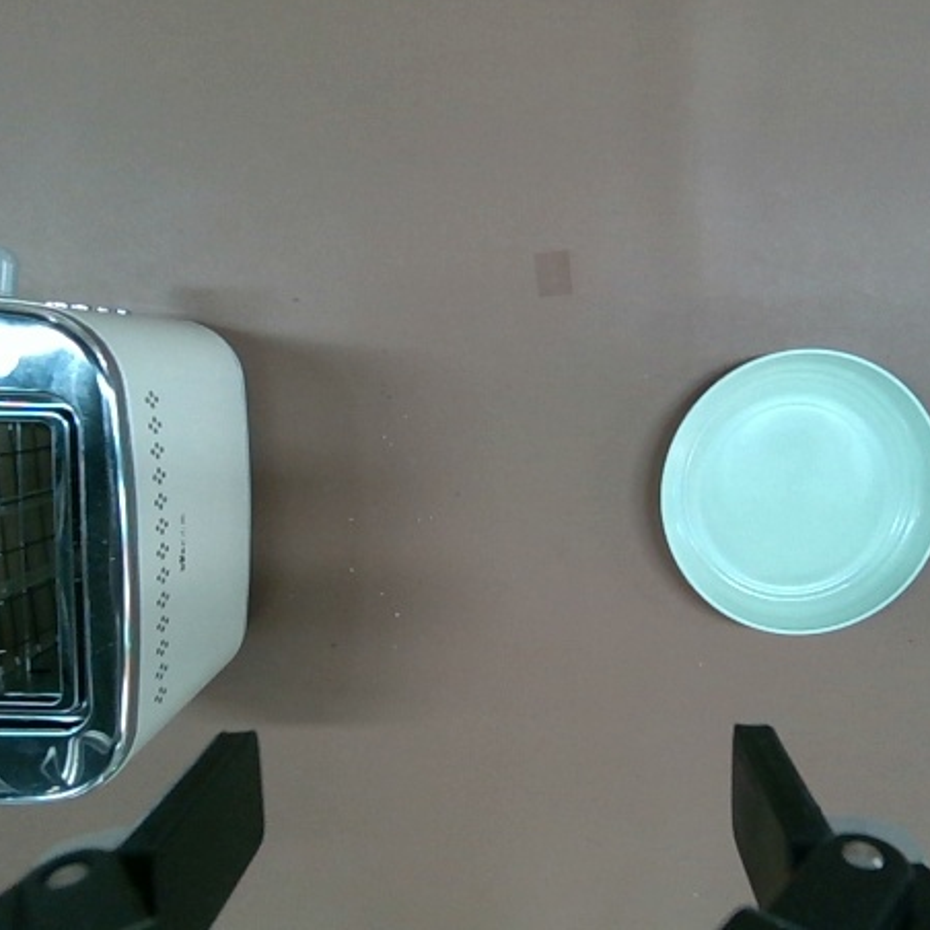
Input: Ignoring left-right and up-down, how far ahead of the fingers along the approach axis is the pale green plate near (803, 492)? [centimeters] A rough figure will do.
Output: 40 cm.
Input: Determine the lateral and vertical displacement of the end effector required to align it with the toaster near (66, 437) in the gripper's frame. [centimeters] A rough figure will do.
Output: Move 22 cm to the left and 5 cm up.
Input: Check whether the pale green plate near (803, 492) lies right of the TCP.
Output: Yes.
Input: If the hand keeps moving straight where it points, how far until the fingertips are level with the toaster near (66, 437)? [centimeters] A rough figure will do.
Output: Roughly 21 cm.
